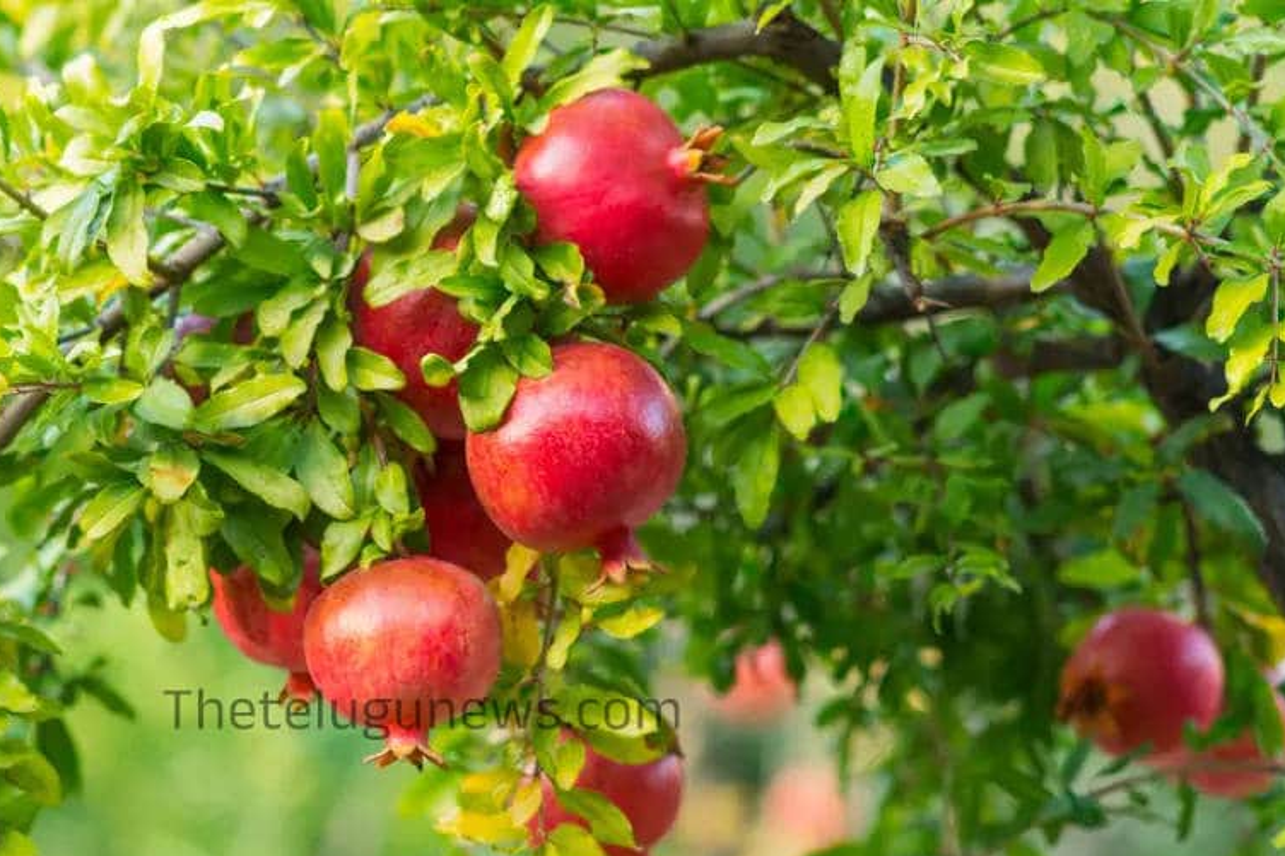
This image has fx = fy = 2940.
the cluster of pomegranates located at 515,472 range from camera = 116.2 cm
